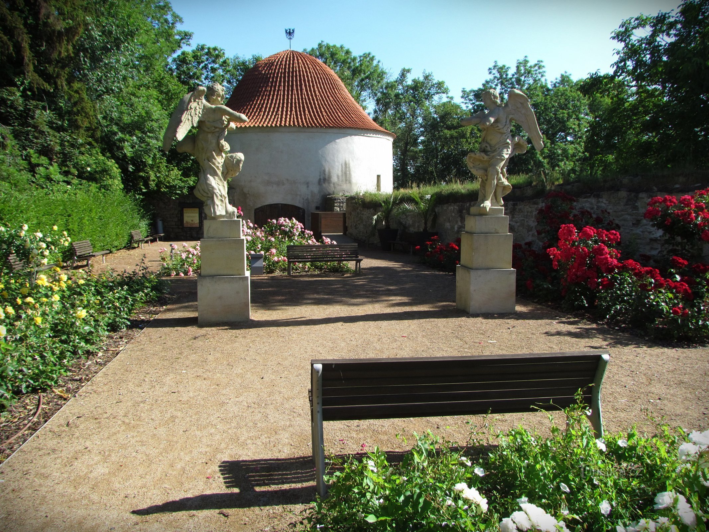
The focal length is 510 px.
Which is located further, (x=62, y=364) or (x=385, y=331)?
(x=385, y=331)

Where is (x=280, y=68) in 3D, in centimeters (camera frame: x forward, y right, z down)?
(2653, -387, -1024)

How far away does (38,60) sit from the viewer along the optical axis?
53.8 ft

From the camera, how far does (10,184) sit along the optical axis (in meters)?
12.7

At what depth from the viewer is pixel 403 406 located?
2891mm

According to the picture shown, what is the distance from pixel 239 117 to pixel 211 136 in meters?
0.48

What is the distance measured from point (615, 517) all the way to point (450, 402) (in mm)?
1063

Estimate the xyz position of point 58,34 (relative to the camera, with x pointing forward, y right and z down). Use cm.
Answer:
(1614, -938, -734)

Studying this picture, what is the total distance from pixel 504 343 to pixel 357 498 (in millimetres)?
4372

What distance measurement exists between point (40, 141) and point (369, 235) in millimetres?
11753

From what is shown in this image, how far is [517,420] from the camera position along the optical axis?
3.97 metres

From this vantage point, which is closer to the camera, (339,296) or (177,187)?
(339,296)

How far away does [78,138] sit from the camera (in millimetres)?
17203

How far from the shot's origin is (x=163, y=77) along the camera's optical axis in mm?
25484

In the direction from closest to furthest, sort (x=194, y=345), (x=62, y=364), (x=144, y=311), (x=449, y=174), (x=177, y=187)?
(x=62, y=364), (x=194, y=345), (x=144, y=311), (x=177, y=187), (x=449, y=174)

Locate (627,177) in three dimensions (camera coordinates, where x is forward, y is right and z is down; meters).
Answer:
(9.83, 5.26, -1.70)

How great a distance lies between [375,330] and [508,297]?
2.32m

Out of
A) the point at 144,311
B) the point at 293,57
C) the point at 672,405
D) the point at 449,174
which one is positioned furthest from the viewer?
the point at 449,174

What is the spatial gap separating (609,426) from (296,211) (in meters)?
21.3

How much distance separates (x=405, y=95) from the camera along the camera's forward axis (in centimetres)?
4306

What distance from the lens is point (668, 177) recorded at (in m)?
9.15

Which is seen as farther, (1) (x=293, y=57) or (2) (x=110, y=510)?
(1) (x=293, y=57)

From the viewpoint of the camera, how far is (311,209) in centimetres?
2428
